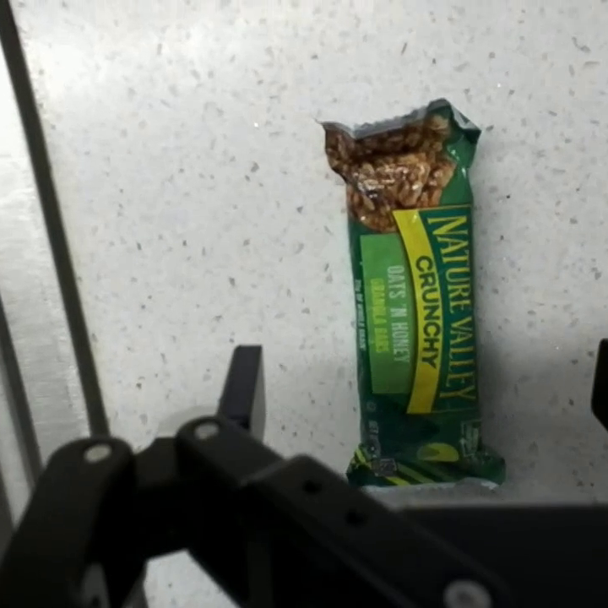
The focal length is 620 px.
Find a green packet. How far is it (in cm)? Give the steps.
Position in the image: (399, 159)
Edges: (401, 117), (426, 482)
Size in the image = sqrt((426 - 401)^2 + (482 - 117)^2) = 366 px
Actual size ≈ 12.0 cm
Depth = focal length * actual size / size in the image = 620 * 12.0 / 366 = 20.3 cm
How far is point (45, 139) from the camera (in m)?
0.226
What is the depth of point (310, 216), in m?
0.221
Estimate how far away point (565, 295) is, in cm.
21.8
